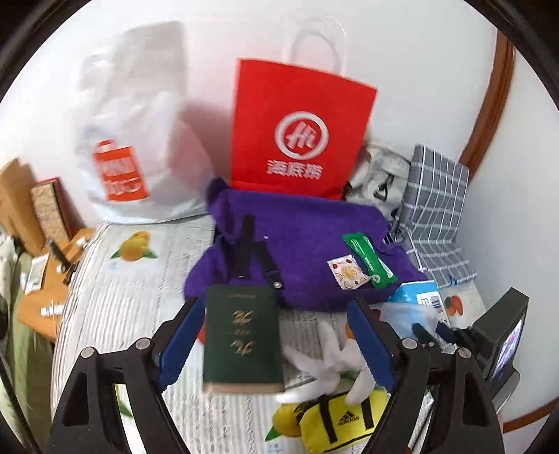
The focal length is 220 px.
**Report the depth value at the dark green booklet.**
19.4 centimeters

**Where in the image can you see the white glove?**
(325, 356)

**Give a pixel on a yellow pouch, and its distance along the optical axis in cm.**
(335, 416), 17.3 centimeters

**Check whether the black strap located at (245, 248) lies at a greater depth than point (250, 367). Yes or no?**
Yes

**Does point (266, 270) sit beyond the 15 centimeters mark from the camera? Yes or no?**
Yes

